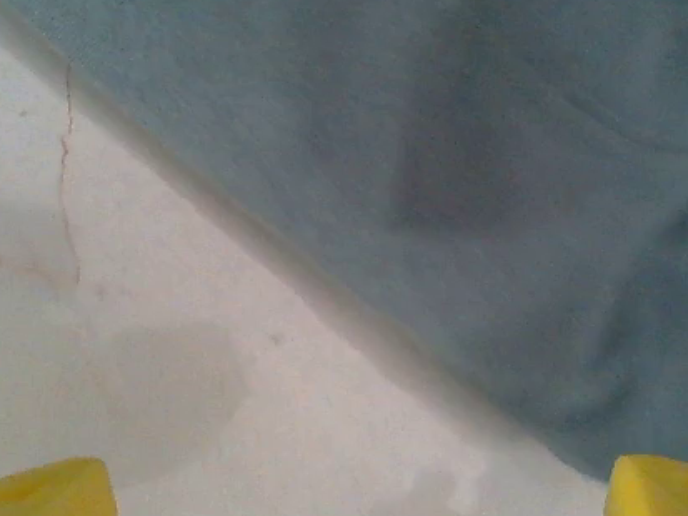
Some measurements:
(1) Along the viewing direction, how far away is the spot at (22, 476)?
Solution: 0.086 m
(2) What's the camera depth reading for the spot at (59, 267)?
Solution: 0.138 m
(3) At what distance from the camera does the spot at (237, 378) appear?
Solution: 0.155 m
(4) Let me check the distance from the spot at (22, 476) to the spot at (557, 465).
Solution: 0.163 m
